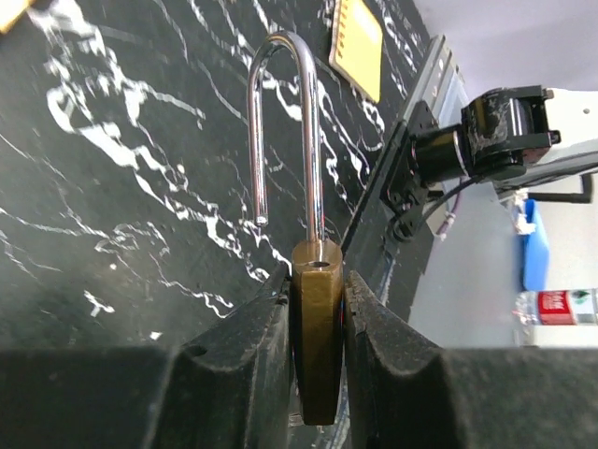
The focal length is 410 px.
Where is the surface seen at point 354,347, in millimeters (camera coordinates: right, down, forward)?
(14, 30, 98)

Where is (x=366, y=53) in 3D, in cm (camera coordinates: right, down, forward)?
(7.4, -18.5, 43.5)

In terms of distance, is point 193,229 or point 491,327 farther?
point 491,327

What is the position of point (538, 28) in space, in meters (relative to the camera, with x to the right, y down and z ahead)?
(0.360, -0.295, 0.581)

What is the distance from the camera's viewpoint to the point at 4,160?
0.186m

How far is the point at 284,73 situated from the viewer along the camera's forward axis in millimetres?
342

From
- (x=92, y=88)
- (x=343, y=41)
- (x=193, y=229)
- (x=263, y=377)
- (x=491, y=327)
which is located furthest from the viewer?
(x=491, y=327)

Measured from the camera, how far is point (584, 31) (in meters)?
0.560

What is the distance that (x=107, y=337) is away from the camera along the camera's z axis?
204 mm

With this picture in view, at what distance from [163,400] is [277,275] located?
0.094 m

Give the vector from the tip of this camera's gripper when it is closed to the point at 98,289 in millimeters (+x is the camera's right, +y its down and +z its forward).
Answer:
(-106, 13, 56)

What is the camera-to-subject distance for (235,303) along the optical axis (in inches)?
10.42

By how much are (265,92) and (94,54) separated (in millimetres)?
128

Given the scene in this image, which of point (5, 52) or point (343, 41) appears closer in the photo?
point (5, 52)

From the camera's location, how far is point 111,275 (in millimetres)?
211

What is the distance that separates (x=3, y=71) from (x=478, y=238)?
0.615m

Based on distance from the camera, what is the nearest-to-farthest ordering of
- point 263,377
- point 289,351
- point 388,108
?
1. point 263,377
2. point 289,351
3. point 388,108

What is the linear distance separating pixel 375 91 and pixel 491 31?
31.8cm

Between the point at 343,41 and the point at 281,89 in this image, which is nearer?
the point at 281,89

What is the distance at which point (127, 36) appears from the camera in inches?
9.50

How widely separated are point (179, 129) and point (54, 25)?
0.259 feet

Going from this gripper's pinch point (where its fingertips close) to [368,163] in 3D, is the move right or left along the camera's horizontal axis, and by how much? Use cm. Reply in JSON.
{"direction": "right", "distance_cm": 6.5}

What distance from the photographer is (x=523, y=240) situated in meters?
0.827

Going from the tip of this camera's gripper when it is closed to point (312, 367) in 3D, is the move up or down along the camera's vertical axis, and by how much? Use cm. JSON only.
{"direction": "down", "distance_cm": 2.0}

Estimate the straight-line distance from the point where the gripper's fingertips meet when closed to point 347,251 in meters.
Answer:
0.217

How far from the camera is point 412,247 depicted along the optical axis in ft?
1.494

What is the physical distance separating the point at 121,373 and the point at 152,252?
20.7cm
